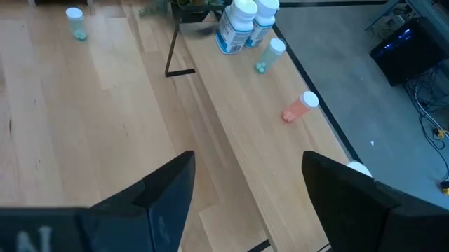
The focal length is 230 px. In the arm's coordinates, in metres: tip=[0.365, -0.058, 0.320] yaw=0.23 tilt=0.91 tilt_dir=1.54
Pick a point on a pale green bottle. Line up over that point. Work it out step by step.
Pale green bottle: at (270, 53)
Spot straight below the gripper: (169, 222)
Error right in the image: about 0.109 m
Error up in the image: about 0.232 m
Image right, in the arm's axes = (cos(yaw), sin(yaw)) = (cos(0.23), sin(0.23)) = (0.974, 0.228)
Image up, in the arm's axes = (-sin(yaw), cos(yaw)) = (-0.228, 0.974)
Move = error right * image right + error up * image up = 0.109 * (0.974, 0.228) + 0.232 * (-0.228, 0.974) = (0.053, 0.251) m
Goal = tip + move = (0.365, -0.058) + (0.053, 0.251) = (0.418, 0.193) m
Distance to move = sqrt(0.053^2 + 0.251^2) = 0.257 m
Lined up before the move (within 0.02 m)? 0.257 >= 0.02, so no
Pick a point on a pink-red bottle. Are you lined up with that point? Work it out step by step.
Pink-red bottle: at (300, 107)
Spot straight below the gripper: (169, 222)
Error right in the image: about 0.154 m
Error up in the image: about 0.146 m
Image right, in the arm's axes = (cos(yaw), sin(yaw)) = (cos(0.23), sin(0.23)) = (0.974, 0.228)
Image up, in the arm's axes = (-sin(yaw), cos(yaw)) = (-0.228, 0.974)
Move = error right * image right + error up * image up = 0.154 * (0.974, 0.228) + 0.146 * (-0.228, 0.974) = (0.117, 0.177) m
Goal = tip + move = (0.365, -0.058) + (0.117, 0.177) = (0.482, 0.119) m
Distance to move = sqrt(0.117^2 + 0.177^2) = 0.212 m
Lined up (within 0.02 m)? 0.212 >= 0.02, so no
